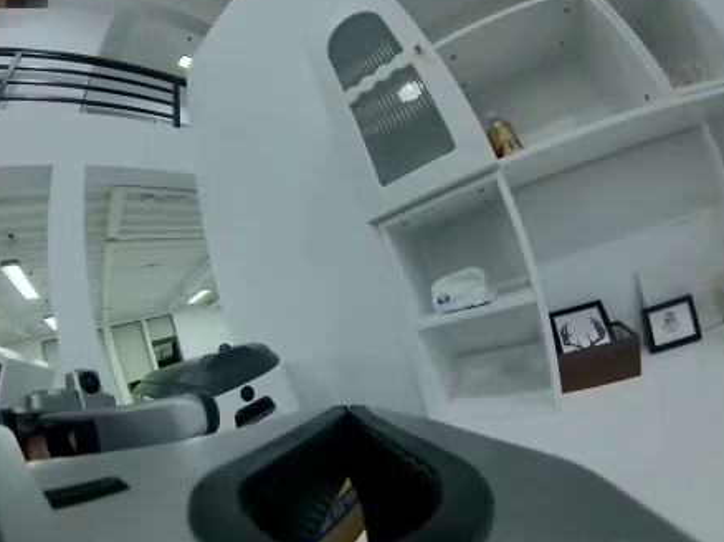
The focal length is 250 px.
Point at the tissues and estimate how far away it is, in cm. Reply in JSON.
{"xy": [460, 291], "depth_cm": 50.5}
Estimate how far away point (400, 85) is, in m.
0.464
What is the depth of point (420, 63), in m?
0.424
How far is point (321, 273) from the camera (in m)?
1.003
